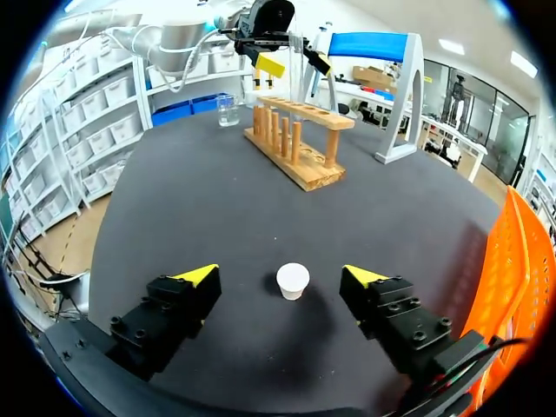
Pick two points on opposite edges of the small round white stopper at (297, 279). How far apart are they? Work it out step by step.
True size ≈ 2.1 cm
Opposite edges: (278, 286), (309, 275)
Size in pixels = √((309 − 278)² + (286 − 275)²) = 33 px
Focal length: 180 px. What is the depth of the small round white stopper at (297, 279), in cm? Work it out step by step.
Depth = focal length × true size / size in pixels = 180 × 2.1 / 33 = 11.5 cm
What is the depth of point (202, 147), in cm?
34.9
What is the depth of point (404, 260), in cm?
14.3
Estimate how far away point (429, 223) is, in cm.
17.6
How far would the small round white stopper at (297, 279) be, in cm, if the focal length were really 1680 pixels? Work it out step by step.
Depth = focal length × true size / size in pixels = 1680 × 2.1 / 33 = 106.9 cm
